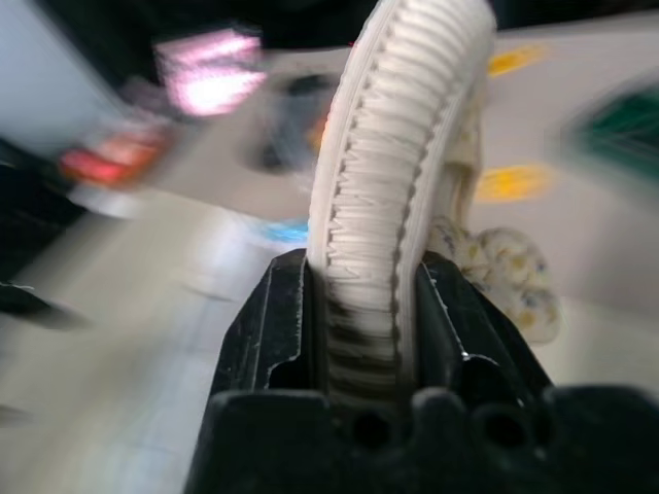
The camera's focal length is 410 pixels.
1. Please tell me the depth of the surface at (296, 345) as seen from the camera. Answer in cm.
Depth: 6.3 cm.
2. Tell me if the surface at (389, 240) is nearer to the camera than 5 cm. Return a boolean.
false
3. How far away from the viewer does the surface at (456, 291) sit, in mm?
Estimated at 73 mm.
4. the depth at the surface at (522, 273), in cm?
12.7 cm or so.
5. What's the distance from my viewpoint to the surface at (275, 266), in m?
I'd say 0.081 m.
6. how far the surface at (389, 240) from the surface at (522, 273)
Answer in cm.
Close to 7.0 cm.
